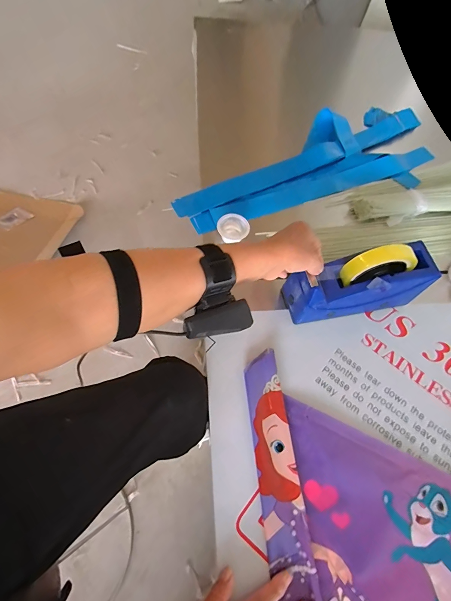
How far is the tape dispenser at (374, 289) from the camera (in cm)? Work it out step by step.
Edges: (282, 302), (438, 268)
Real size ≈ 23.6 cm
Size in pixels = √((438 - 282)² + (302 - 268)²) = 160 px
Focal length ≈ 320 px
Depth = focal length × real size / size in pixels = 320 × 23.6 / 160 = 47.2 cm
